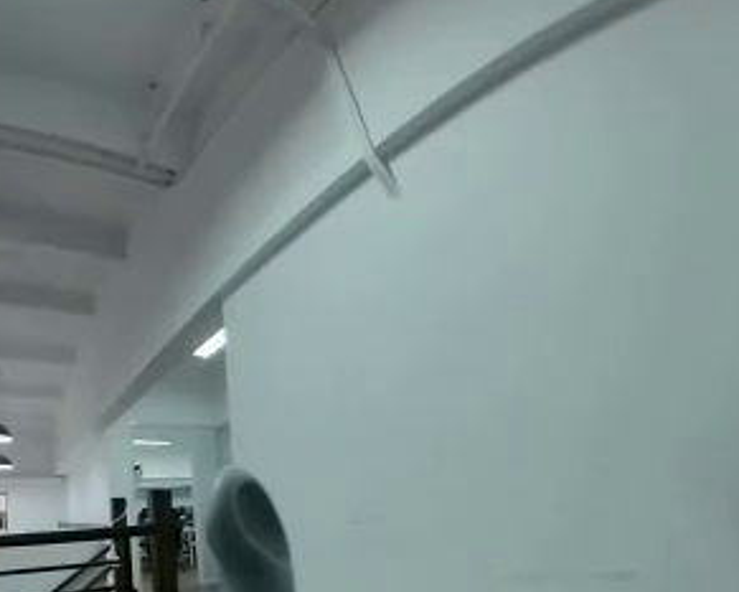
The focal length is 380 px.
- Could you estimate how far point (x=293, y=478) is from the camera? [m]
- roughly 1.221 meters
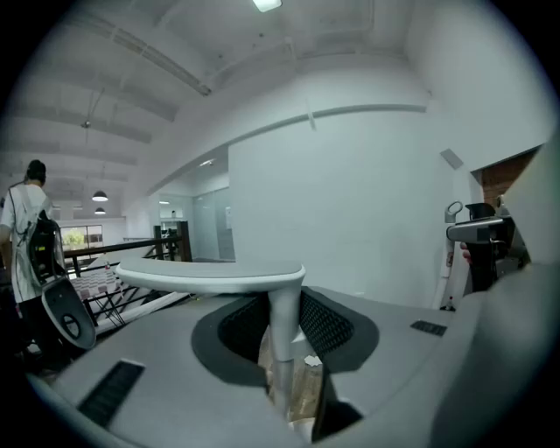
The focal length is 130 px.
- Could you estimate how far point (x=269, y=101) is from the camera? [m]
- roughly 1.202 meters
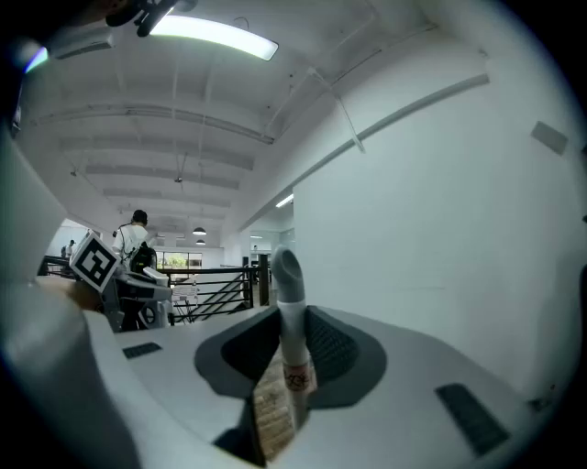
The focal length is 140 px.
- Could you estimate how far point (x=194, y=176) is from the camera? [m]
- roughly 3.548 meters
